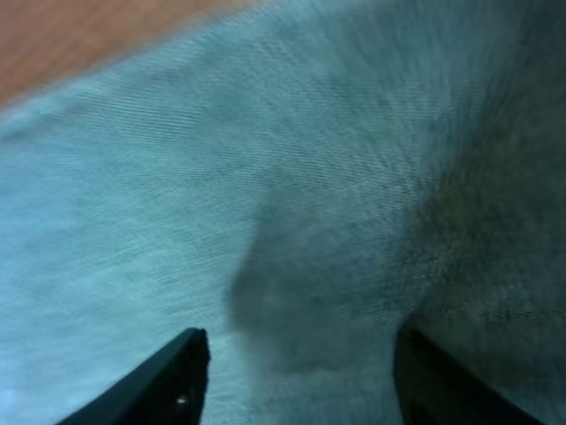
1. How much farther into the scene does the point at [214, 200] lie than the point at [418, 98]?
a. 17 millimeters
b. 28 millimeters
b
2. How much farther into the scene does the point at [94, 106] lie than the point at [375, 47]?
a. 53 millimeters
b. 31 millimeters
b
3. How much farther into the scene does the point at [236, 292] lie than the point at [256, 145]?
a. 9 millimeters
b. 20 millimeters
b
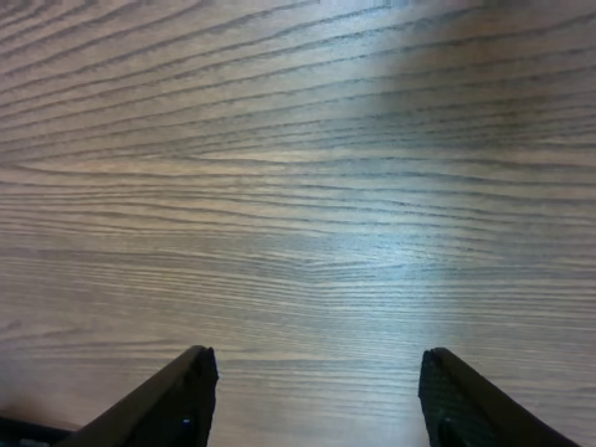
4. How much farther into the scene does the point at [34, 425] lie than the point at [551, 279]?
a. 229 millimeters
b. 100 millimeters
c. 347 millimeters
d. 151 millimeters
c
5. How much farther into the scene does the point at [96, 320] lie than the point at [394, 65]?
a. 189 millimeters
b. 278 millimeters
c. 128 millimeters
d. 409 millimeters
a
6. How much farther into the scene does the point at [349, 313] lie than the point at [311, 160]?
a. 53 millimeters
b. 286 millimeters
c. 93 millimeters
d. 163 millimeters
a
